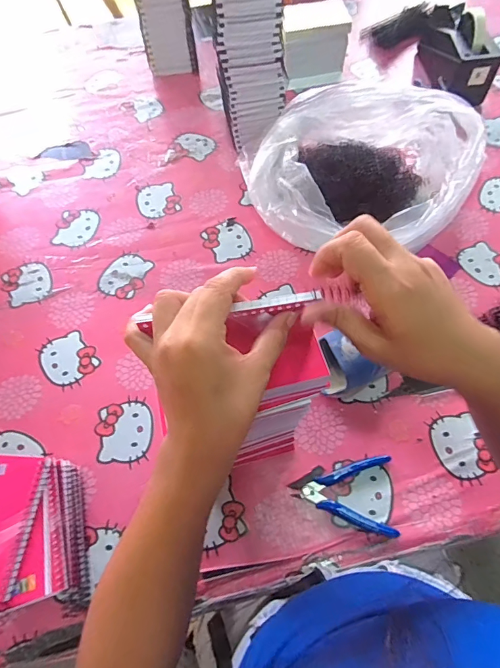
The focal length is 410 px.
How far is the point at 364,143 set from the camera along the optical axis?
70.2cm

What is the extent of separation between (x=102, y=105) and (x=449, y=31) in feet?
2.258

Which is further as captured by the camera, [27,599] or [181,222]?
[181,222]

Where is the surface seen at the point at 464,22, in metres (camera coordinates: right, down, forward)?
(0.392, -0.566, 0.747)

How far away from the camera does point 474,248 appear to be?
2.096 ft

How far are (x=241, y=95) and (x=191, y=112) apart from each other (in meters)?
0.199

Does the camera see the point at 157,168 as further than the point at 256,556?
Yes

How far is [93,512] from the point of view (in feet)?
1.608

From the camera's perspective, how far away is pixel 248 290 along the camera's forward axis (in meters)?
0.618

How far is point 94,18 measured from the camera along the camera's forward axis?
56.61 inches

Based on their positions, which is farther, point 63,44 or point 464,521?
point 63,44

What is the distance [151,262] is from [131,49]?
592 mm

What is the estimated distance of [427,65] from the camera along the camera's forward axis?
0.824 metres

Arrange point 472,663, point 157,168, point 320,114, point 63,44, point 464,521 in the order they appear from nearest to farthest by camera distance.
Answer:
point 472,663
point 464,521
point 320,114
point 157,168
point 63,44

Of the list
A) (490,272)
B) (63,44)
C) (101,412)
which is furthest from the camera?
(63,44)

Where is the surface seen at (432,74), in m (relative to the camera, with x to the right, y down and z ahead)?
(0.358, -0.507, 0.804)

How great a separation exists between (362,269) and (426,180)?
53.6cm

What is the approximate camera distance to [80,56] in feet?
3.103

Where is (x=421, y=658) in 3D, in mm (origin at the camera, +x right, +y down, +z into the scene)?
(90, 171, 212)

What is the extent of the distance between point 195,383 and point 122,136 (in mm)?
720

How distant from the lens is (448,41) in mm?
759

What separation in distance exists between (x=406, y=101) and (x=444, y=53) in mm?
207

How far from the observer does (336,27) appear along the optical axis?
2.637 feet
